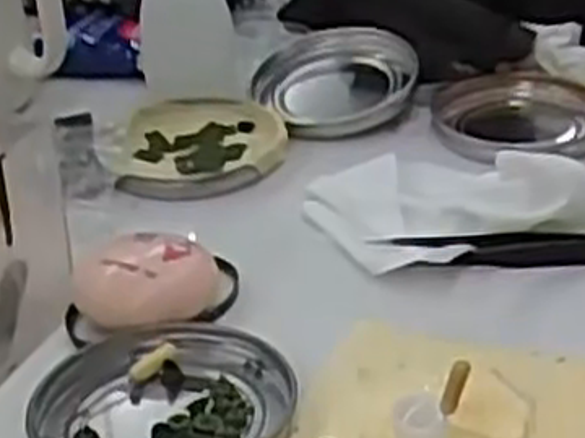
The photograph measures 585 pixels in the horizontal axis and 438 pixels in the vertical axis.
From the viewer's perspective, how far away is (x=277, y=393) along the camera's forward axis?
38.5 cm

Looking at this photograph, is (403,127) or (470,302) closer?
(470,302)

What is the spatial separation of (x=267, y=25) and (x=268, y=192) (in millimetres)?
177

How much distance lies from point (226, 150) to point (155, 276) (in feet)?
0.47

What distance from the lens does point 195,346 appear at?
40.1 centimetres

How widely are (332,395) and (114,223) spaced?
0.477 feet

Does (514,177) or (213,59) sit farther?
(213,59)

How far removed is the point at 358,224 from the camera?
0.47 m

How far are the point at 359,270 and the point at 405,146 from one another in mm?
110

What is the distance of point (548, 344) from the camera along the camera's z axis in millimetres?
435

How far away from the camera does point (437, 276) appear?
1.433 ft

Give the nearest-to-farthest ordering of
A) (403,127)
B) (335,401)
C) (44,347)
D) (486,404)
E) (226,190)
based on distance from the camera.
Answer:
(486,404), (335,401), (44,347), (226,190), (403,127)

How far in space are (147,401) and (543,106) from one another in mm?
275

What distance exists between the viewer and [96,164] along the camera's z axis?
0.52m

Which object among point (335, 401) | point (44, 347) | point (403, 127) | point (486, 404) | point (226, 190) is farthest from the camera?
point (403, 127)

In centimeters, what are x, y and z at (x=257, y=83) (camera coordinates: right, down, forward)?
(-1.7, -6.6, 59.6)

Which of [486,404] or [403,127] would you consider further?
[403,127]

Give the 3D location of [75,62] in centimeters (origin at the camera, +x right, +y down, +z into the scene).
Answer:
(-10.9, -7.9, 62.2)

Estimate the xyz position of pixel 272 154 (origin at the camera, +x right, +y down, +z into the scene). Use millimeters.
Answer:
(-8, -27, 512)

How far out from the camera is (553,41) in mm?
583

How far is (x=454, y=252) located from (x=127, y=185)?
0.15m

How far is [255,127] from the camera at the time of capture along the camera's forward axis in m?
0.55

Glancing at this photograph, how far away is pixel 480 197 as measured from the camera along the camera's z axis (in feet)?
1.49
